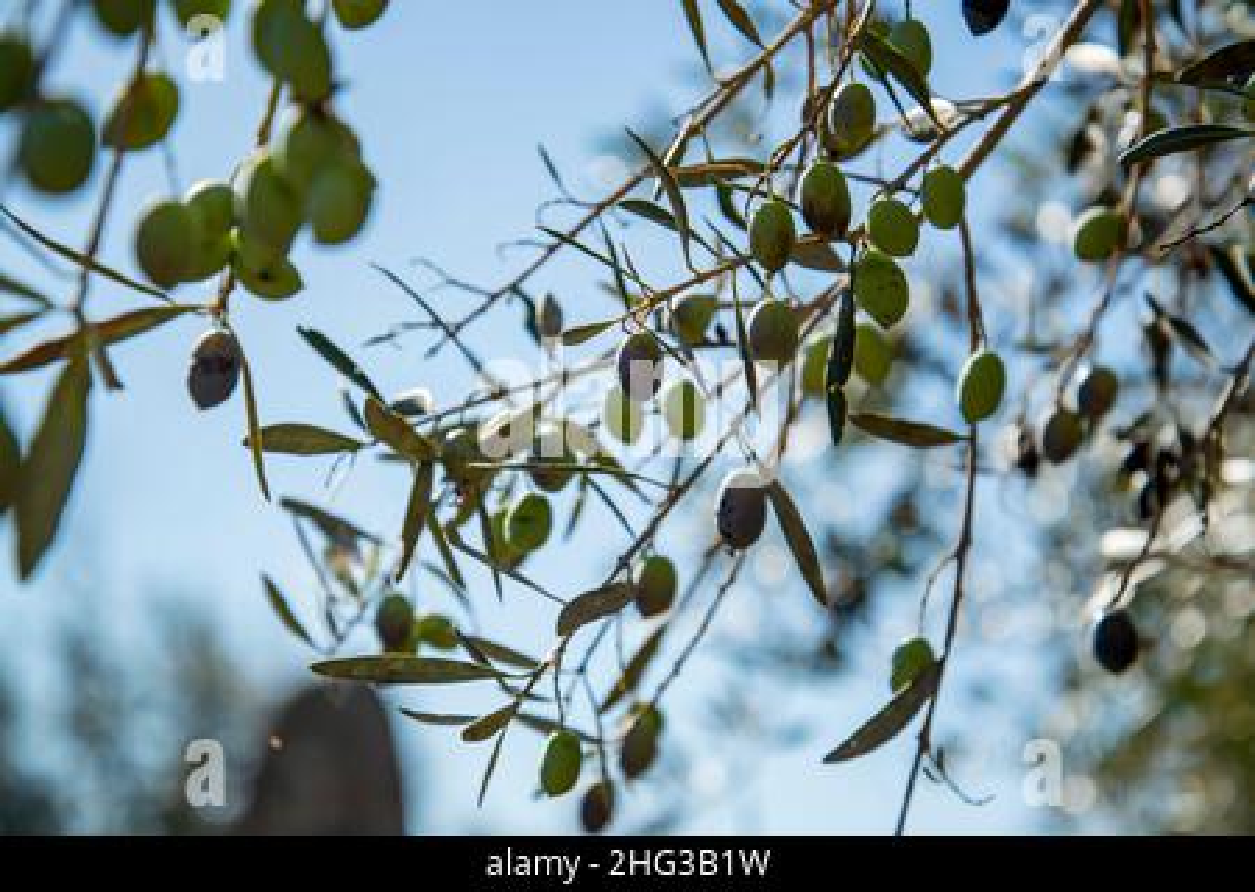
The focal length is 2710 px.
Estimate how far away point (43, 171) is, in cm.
54.8
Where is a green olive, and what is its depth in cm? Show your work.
Pixel: (57, 146)
Opposite edges: (54, 193), (59, 101)
Size in the image = √((59 - 54)² + (193 - 101)²) = 92 px
Actual size ≈ 1.9 cm
Depth = focal length · actual size / size in the image = 2710 · 1.9 / 92 = 56.0 cm
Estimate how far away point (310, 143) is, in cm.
57.2
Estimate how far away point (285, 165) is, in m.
0.577
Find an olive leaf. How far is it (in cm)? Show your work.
Pixel: (51, 464)
Opposite edges: (23, 578), (82, 344)
Size in the image = √((82 - 23)² + (578 - 344)²) = 241 px
Actual size ≈ 5.1 cm
Depth = focal length · actual size / size in the image = 2710 · 5.1 / 241 = 57.3 cm
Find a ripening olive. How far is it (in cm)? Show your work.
Pixel: (269, 204)
Opposite edges: (255, 154), (280, 252)
Size in the image = √((280 - 255)² + (252 - 154)²) = 101 px
Actual size ≈ 2.2 cm
Depth = focal length · actual size / size in the image = 2710 · 2.2 / 101 = 59.0 cm
